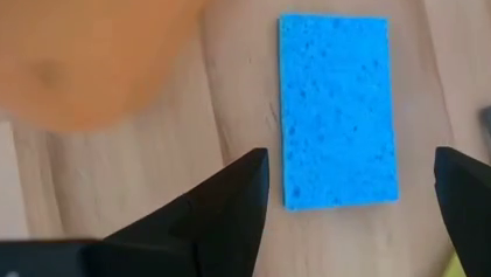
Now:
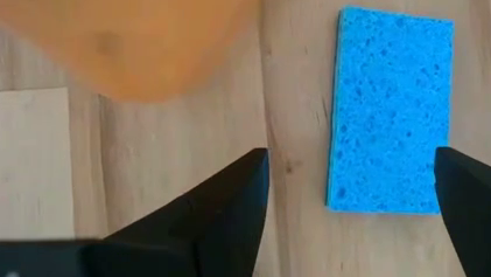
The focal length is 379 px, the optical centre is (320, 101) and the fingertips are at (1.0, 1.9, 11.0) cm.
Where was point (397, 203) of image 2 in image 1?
[351, 196]
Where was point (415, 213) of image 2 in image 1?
[370, 203]
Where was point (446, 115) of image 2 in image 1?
[388, 107]
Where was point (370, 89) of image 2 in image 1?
[314, 90]
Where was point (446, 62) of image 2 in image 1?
[383, 57]
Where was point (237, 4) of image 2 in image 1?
[176, 19]
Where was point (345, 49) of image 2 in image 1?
[286, 55]
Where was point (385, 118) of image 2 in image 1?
[331, 116]
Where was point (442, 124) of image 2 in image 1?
[386, 115]
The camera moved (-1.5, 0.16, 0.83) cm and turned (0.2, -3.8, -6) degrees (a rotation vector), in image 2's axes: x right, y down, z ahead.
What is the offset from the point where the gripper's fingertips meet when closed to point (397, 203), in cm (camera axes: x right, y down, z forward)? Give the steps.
Same point in image 1: (351, 196)
Lens distortion: small
Without the rotation = (351, 196) rotated by (-0.2, 3.8, 6) degrees = (366, 202)
Disparity in x = 366 - 397 = -31 px
Pixels from centre = 366 - 320 = 46 px
Depth = (focal length * move right - pixels from centre * move ahead) / disparity = (379 * (-1.5) - 46 * 0.83) / (-31) = (-568.5 - 38.18) / (-31) = -606.68 / (-31) = 19.6 cm
Right of the camera = (x - centre x) * depth / focal length = (397 - 320) * 19.6 / 379 = 4.0 cm
Down from the camera = (y - centre y) * depth / focal length = (203 - 101) * 19.6 / 379 = 5.3 cm
From the fingertips = (right, down, depth) - fingertips = (4.0, 5.3, 19.6) - (1.0, 1.9, 11.0) = (3.0, 3.4, 8.6) cm
Between the fingers? no
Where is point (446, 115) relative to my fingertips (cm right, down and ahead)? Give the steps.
Same point in image 1: (388, 107)
Lens distortion: small
Without the rotation = (388, 107) rotated by (-0.2, 3.8, 6) degrees = (413, 117)
Disparity in x = 413 - 446 = -33 px
Pixels from centre = 413 - 320 = 93 px
Depth = (focal length * move right - pixels from centre * move ahead) / disparity = (379 * (-1.5) - 93 * 0.83) / (-33) = (-568.5 - 77.19) / (-33) = -645.69 / (-33) = 19.6 cm
Right of the camera = (x - centre x) * depth / focal length = (446 - 320) * 19.6 / 379 = 6.5 cm
Down from the camera = (y - centre y) * depth / focal length = (115 - 101) * 19.6 / 379 = 0.7 cm
From the fingertips = (right, down, depth) - fingertips = (6.5, 0.7, 19.6) - (1.0, 1.9, 11.0) = (5.5, -1.2, 8.6) cm
Between the fingers? no
